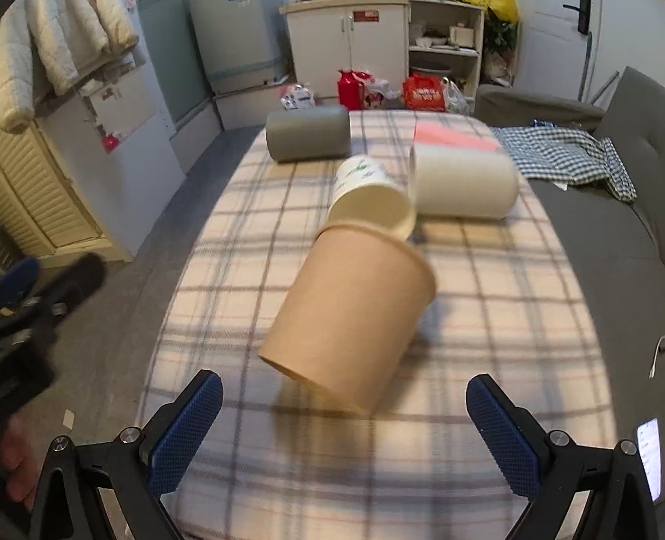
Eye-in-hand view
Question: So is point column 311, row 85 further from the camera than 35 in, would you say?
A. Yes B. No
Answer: A.

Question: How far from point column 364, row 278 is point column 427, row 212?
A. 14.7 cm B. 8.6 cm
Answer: A.

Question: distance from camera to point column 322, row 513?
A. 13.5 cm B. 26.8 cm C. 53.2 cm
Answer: A.

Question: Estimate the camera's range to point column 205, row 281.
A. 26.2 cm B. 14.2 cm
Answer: A.

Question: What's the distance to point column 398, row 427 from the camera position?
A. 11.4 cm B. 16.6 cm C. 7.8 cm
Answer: B.

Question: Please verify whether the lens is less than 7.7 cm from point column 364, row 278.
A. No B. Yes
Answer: A.

